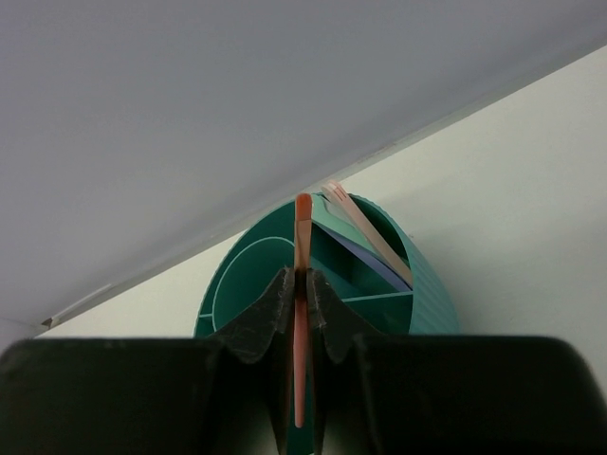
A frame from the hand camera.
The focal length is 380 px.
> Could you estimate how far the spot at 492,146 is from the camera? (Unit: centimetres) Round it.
From the viewpoint of this photo, the spot at 492,146 is 29 centimetres away.
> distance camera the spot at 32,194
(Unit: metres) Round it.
The range from the camera to the spot at 32,194 is 0.42 metres.
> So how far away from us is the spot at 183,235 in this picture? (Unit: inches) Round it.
The camera sees the spot at 183,235 at a depth of 19 inches.
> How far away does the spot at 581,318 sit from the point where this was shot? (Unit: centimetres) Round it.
The distance between the lens and the spot at 581,318 is 20 centimetres.
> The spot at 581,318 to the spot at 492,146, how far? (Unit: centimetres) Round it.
The spot at 581,318 and the spot at 492,146 are 14 centimetres apart.
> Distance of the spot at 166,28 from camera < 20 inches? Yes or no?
yes
